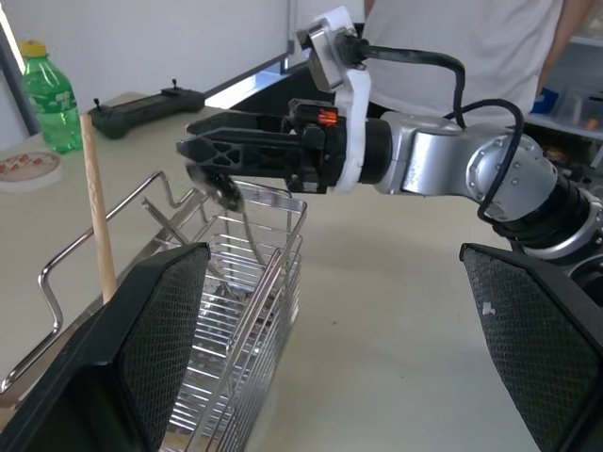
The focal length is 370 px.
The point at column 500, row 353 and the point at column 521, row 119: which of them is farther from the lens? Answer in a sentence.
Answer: Seen from the camera, of the point at column 500, row 353 and the point at column 521, row 119 the further one is the point at column 521, row 119.
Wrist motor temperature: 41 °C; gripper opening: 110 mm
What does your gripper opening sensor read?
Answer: The gripper opening reads 110 mm.
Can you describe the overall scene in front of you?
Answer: A silver and black robot arm reaches over a metal wire rack on a pale table, with its gripper at a metal utensil. A green bottle, a roll of tape and a black handheld device are also on the table. Someone in a light top stands in the background.
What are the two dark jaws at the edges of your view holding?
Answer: Nothing; they are open and empty
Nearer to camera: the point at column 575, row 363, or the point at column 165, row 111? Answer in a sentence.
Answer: When the point at column 575, row 363 and the point at column 165, row 111 are compared by distance to the camera, the closer is the point at column 575, row 363.
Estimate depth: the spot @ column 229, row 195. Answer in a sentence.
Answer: Measured from the camera, the spot @ column 229, row 195 is 252 millimeters away.
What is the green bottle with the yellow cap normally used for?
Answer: Holding a drink
